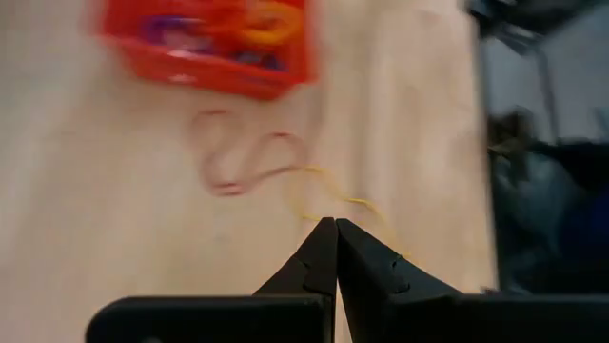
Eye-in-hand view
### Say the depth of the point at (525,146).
roughly 34.1 centimetres

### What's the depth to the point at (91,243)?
roughly 20.3 centimetres

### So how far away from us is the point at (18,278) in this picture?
roughly 18.5 centimetres

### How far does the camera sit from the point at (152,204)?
roughly 22.4 centimetres

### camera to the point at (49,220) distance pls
roughly 19.8 centimetres

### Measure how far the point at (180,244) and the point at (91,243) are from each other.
roughly 5.5 centimetres

